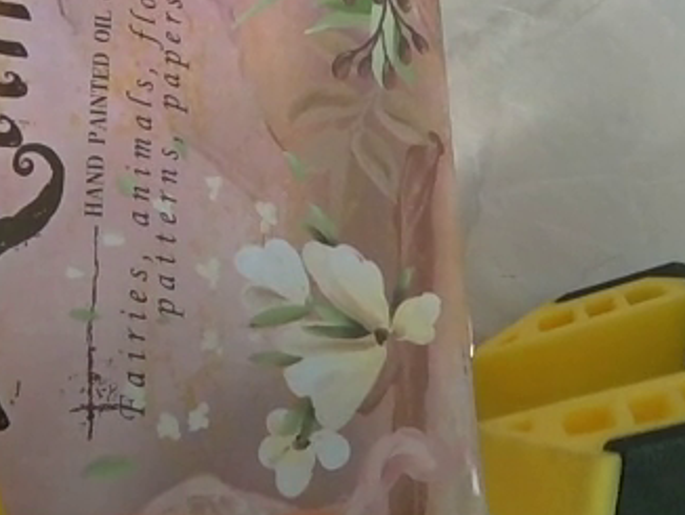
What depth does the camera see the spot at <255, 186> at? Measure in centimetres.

The depth is 12.5cm.

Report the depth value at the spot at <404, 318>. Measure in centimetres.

Roughly 13.1cm.

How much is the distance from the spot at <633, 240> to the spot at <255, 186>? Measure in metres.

Around 0.179m.

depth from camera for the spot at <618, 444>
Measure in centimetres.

The camera is 14.9cm from the spot at <618, 444>.

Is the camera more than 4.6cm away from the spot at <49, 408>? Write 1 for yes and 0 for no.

1

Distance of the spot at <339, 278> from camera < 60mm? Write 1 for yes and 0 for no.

0

